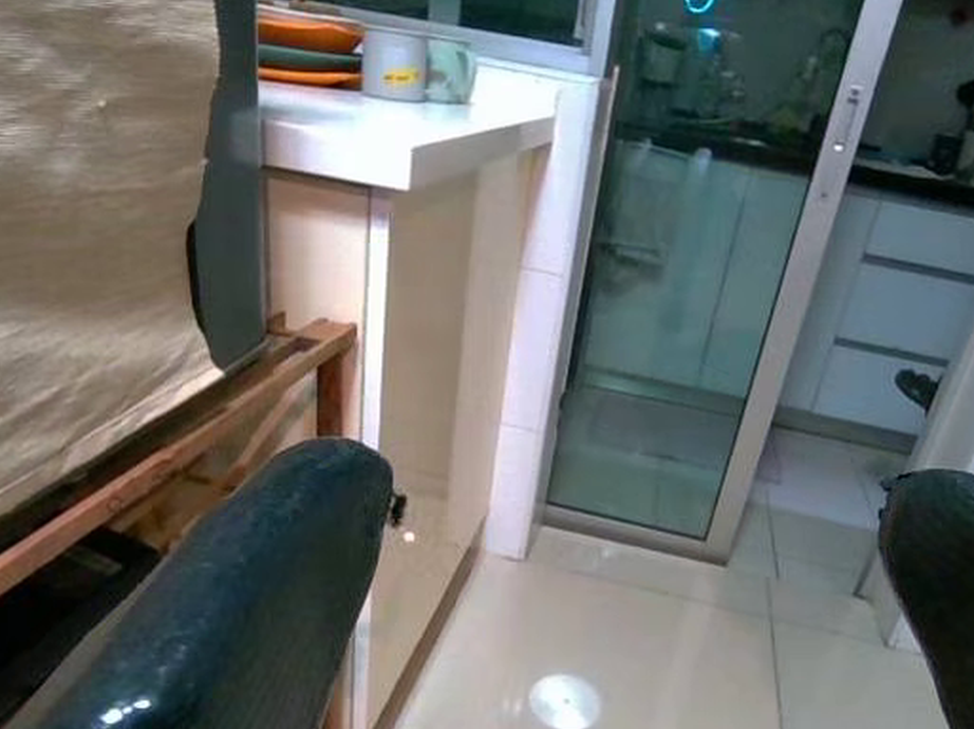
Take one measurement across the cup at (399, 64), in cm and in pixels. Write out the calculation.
Real size ≈ 7.3 cm
Edges: (363, 62), (425, 67)
Size in pixels = sqrt((425 - 363)^2 + (67 - 62)^2) = 62 px
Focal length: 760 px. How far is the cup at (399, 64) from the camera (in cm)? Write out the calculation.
Distance from the camera = focal length * real size / size in pixels = 760 * 7.3 / 62 = 89.5 cm
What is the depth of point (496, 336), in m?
1.076
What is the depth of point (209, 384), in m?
0.479
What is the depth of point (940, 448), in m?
1.220
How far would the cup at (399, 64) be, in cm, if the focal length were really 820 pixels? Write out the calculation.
Distance from the camera = focal length * real size / size in pixels = 820 * 7.3 / 62 = 96.5 cm
